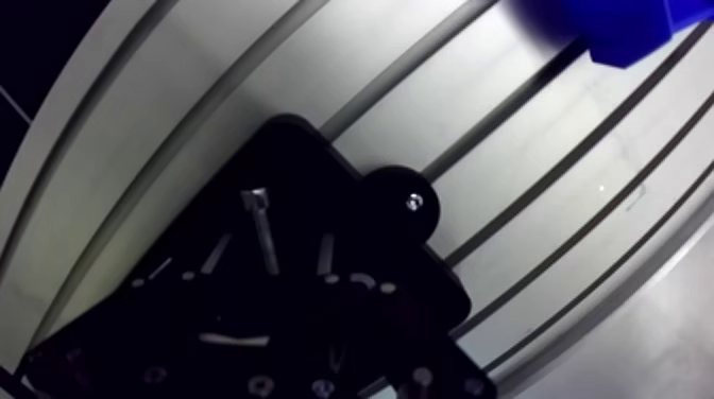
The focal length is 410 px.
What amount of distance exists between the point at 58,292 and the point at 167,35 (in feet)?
0.60

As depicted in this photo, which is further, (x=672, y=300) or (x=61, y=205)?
(x=672, y=300)

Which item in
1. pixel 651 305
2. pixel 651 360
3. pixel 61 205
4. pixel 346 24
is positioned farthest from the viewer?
pixel 651 360

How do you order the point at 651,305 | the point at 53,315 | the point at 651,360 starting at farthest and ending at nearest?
the point at 651,360 → the point at 651,305 → the point at 53,315

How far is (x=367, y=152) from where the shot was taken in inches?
7.64

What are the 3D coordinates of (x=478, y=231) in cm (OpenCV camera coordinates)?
(6.9, 1.2, 21.7)

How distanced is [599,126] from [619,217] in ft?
0.21

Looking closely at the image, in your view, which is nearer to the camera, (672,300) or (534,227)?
(534,227)

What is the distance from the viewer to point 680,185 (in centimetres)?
21.9

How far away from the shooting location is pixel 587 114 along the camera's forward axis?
0.633ft

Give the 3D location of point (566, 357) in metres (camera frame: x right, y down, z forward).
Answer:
(0.159, 0.109, 0.258)

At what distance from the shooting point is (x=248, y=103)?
0.18 m

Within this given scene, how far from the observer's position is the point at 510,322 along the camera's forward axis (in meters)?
0.25

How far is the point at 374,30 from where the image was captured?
16.9 centimetres

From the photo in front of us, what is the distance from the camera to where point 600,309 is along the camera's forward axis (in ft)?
0.83

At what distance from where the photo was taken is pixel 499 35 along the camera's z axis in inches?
6.84

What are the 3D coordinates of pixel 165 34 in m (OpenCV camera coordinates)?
(-0.086, -0.081, 0.160)

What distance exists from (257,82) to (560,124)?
0.512ft

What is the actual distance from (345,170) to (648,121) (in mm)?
189

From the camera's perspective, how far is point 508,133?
0.20 metres

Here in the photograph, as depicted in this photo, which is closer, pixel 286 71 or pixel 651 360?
pixel 286 71

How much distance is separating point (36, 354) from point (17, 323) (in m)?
0.21

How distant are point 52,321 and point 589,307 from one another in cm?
39.1
